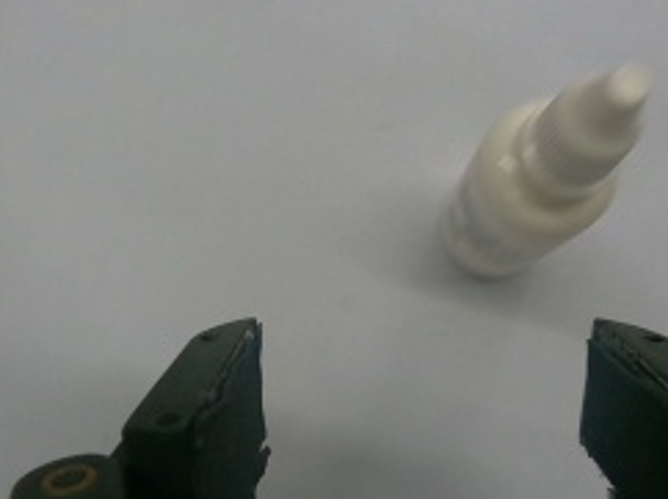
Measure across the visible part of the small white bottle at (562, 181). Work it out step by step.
Physical span ≈ 2.9 cm
Endpoints: (516, 111), (590, 224)
Apparent span = √((590 − 516)² + (224 − 111)²) = 135 px
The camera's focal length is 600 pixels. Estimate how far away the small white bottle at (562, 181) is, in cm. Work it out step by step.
Distance from the camera = focal length × physical span ÷ apparent span = 600 × 2.9 ÷ 135 = 12.9 cm
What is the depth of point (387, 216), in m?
0.175
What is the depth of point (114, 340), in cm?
16.6
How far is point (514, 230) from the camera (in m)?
0.130
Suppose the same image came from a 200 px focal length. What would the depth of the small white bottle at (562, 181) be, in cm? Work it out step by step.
Distance from the camera = focal length × physical span ÷ apparent span = 200 × 2.9 ÷ 135 = 4.3 cm
